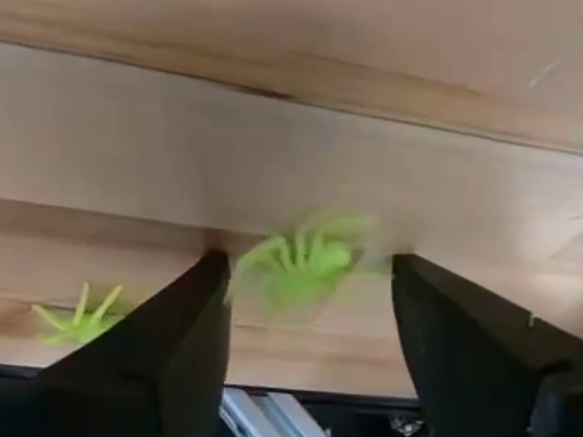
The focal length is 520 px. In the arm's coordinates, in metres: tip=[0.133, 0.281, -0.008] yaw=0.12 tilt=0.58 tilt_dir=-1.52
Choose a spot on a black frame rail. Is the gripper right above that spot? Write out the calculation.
Black frame rail: at (364, 420)
Where the gripper would land: (322, 270)
Error right in the picture ≈ 0.025 m
Error up in the picture ≈ -0.109 m
Picture right, in the arm's axes = (cos(yaw), sin(yaw)) = (cos(0.12), sin(0.12)) = (0.993, 0.120)
Picture up, in the arm's axes = (-sin(yaw), cos(yaw)) = (-0.120, 0.993)
Move = error right * picture right + error up * picture up = 0.025 * (0.993, 0.120) + (-0.109) * (-0.120, 0.993) = (0.038, -0.105) m
New position = tip + move = (0.133, 0.281) + (0.038, -0.105) = (0.171, 0.176) m
Distance to move = sqrt(0.038^2 + (-0.105)^2) = 0.112 m
Lined up (within 0.02 m)? 0.112 >= 0.02, so no
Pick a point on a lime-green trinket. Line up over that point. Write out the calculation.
Lime-green trinket: at (313, 251)
Where the gripper would land: (322, 270)
Error right in the picture ≈ -0.002 m
Error up in the picture ≈ 0.007 m
Picture right, in the arm's axes = (cos(yaw), sin(yaw)) = (cos(0.12), sin(0.12)) = (0.993, 0.120)
Picture up, in the arm's axes = (-sin(yaw), cos(yaw)) = (-0.120, 0.993)
Move = error right * picture right + error up * picture up = -0.002 * (0.993, 0.120) + 0.007 * (-0.120, 0.993) = (-0.003, 0.007) m
New position = tip + move = (0.133, 0.281) + (-0.003, 0.007) = (0.130, 0.288) m
Distance to move = sqrt((-0.003)^2 + 0.007^2) = 0.008 m
Lined up before moving (within 0.02 m)? 0.008 < 0.02, so yes
